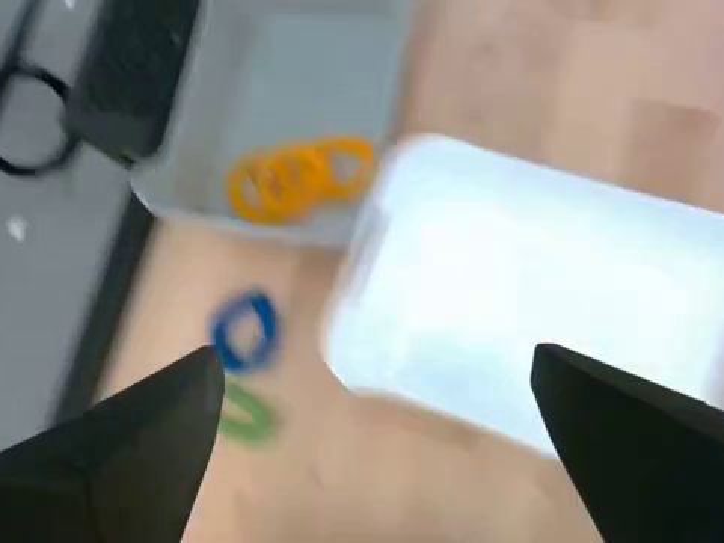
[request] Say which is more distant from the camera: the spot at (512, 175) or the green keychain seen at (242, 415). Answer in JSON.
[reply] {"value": "green keychain seen at (242, 415)"}
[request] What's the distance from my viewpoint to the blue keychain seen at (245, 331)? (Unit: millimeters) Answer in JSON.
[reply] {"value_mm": 322}
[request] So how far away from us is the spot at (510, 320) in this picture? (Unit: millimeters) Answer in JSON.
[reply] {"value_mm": 307}
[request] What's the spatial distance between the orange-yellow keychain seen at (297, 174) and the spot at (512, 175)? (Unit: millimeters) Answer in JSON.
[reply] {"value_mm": 148}
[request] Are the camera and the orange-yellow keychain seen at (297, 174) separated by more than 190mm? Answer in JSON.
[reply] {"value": true}
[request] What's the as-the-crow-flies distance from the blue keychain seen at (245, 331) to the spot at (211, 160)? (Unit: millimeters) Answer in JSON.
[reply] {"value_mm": 123}
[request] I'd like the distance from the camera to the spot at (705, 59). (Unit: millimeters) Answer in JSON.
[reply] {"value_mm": 327}
